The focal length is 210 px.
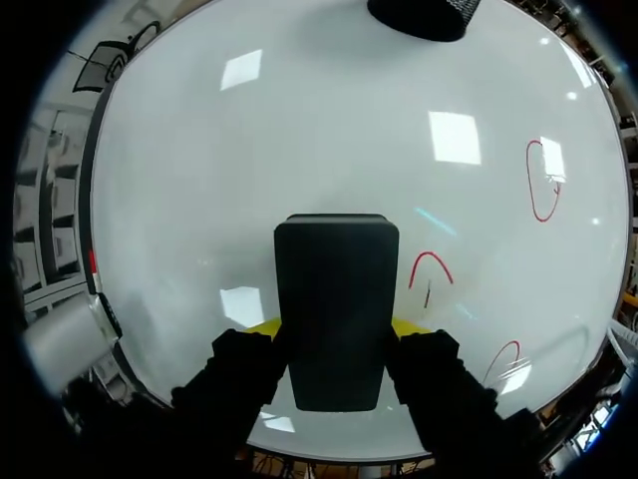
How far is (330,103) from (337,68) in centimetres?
2.8

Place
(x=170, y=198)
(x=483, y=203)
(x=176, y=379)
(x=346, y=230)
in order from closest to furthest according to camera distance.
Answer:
(x=346, y=230) → (x=483, y=203) → (x=170, y=198) → (x=176, y=379)

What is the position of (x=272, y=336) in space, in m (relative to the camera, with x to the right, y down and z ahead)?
(-0.026, 0.043, 0.084)

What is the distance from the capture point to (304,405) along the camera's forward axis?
9.5cm

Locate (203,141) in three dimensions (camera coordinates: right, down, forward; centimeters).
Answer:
(-8.9, -6.8, 11.4)

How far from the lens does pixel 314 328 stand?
8.6cm

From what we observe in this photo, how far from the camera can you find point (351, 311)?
8.4cm

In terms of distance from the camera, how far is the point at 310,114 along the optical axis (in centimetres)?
10.5

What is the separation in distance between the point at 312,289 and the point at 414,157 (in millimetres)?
85

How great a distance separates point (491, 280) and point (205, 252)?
0.623 ft

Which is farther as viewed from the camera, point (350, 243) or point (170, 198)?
point (170, 198)

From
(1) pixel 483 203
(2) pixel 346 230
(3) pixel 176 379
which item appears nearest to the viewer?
(2) pixel 346 230

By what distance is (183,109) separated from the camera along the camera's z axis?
113mm

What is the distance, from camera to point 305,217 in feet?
0.29

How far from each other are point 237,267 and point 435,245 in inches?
4.66

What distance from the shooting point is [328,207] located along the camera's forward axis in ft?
0.36

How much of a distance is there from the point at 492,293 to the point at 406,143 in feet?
0.36

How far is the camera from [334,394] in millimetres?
92

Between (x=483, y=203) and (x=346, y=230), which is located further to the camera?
(x=483, y=203)

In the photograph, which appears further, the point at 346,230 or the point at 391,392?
the point at 391,392

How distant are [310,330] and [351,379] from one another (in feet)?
0.12

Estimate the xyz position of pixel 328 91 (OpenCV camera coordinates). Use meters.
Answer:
(-0.002, -0.087, 0.101)

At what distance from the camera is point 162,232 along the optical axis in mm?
128
